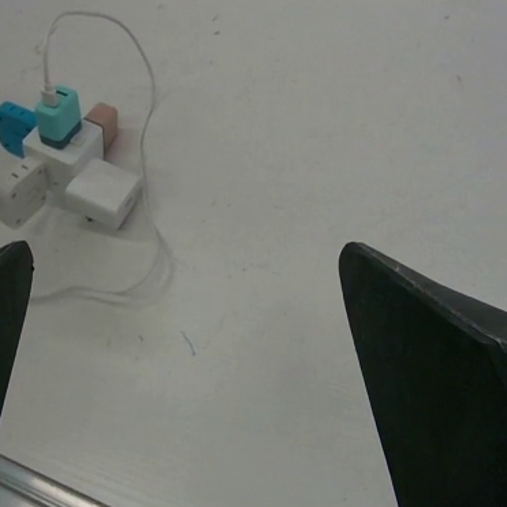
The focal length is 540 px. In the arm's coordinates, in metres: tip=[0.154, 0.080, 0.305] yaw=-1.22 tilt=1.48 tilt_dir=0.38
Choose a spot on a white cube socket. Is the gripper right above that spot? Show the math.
White cube socket: at (101, 194)
Spot straight below the gripper: (332, 434)
Gap right in the image ≈ -0.175 m
Gap up in the image ≈ 0.210 m
Image right, in the arm's axes = (cos(yaw), sin(yaw)) = (cos(-1.22), sin(-1.22)) = (0.344, -0.939)
Image up, in the arm's axes = (-sin(yaw), cos(yaw)) = (0.939, 0.344)
Move = gap right × image right + gap up × image up = -0.175 × (0.344, -0.939) + 0.210 × (0.939, 0.344) = (0.137, 0.237) m
New position = tip + move = (0.154, 0.080) + (0.137, 0.237) = (0.291, 0.317) m
Length of the move = √(0.137² + 0.237²) = 0.274 m
Lined up (within 0.02 m)? 0.274 ≥ 0.02, so no
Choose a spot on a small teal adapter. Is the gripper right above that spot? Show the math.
Small teal adapter: at (59, 120)
Spot straight below the gripper: (332, 434)
Gap right in the image ≈ -0.190 m
Gap up in the image ≈ 0.255 m
Image right, in the arm's axes = (cos(yaw), sin(yaw)) = (cos(-1.22), sin(-1.22)) = (0.344, -0.939)
Image up, in the arm's axes = (-sin(yaw), cos(yaw)) = (0.939, 0.344)
Move = gap right × image right + gap up × image up = -0.190 × (0.344, -0.939) + 0.255 × (0.939, 0.344) = (0.174, 0.266) m
New position = tip + move = (0.154, 0.080) + (0.174, 0.266) = (0.328, 0.346) m
Length of the move = √(0.174² + 0.266²) = 0.318 m
Lined up (within 0.02 m)? 0.318 ≥ 0.02, so no
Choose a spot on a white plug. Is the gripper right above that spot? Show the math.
White plug: at (19, 194)
Spot straight below the gripper: (332, 434)
Gap right in the image ≈ -0.241 m
Gap up in the image ≈ 0.204 m
Image right, in the arm's axes = (cos(yaw), sin(yaw)) = (cos(-1.22), sin(-1.22)) = (0.344, -0.939)
Image up, in the arm's axes = (-sin(yaw), cos(yaw)) = (0.939, 0.344)
Move = gap right × image right + gap up × image up = -0.241 × (0.344, -0.939) + 0.204 × (0.939, 0.344) = (0.109, 0.296) m
New position = tip + move = (0.154, 0.080) + (0.109, 0.296) = (0.263, 0.376) m
Length of the move = √(0.109² + 0.296²) = 0.315 m
Lined up (within 0.02 m)? 0.315 ≥ 0.02, so no
